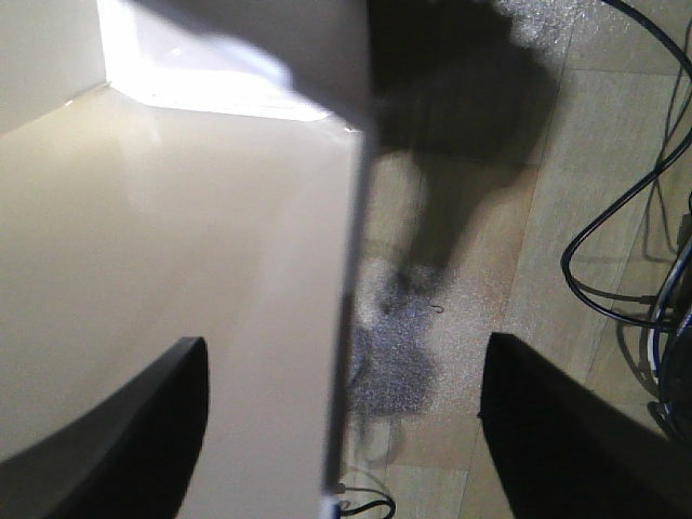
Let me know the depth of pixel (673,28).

554 millimeters

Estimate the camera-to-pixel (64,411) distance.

229 millimeters

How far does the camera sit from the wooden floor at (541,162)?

627 millimeters

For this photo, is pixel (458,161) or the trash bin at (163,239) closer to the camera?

the trash bin at (163,239)

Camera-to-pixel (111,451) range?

72 millimeters

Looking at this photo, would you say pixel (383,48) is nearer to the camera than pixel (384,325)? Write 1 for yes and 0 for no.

1

